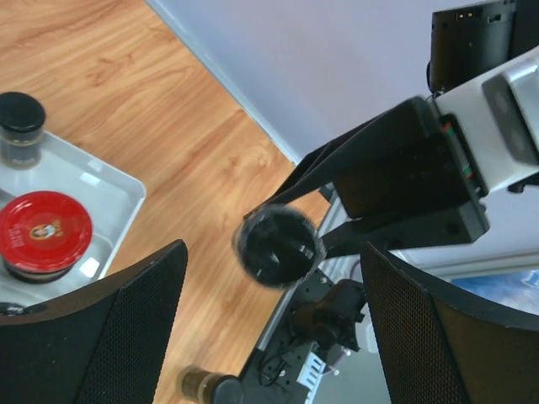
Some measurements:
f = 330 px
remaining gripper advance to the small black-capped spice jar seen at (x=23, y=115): 0.18 meters
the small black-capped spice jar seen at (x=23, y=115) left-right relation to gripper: Left
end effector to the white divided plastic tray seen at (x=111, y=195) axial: 0.20 meters
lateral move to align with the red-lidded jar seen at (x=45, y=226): Left 0.18 meters
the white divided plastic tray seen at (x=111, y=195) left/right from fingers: Left 0.21 meters
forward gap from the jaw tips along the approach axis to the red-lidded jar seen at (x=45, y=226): 0.07 meters
